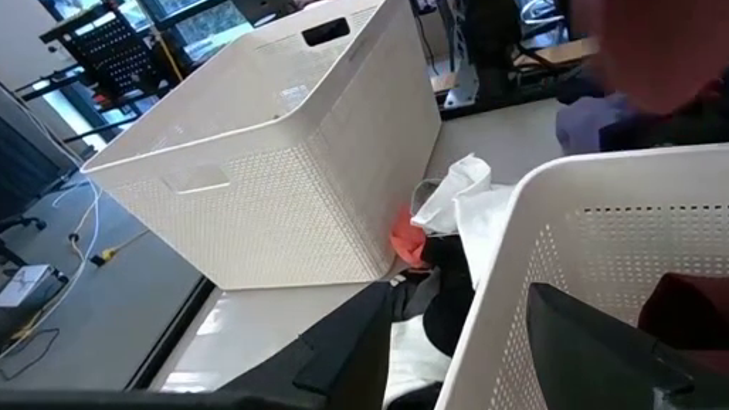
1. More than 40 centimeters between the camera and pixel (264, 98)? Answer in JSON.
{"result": true}
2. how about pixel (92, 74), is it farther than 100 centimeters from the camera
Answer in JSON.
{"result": true}
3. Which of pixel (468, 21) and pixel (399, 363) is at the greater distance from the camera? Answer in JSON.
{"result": "pixel (468, 21)"}
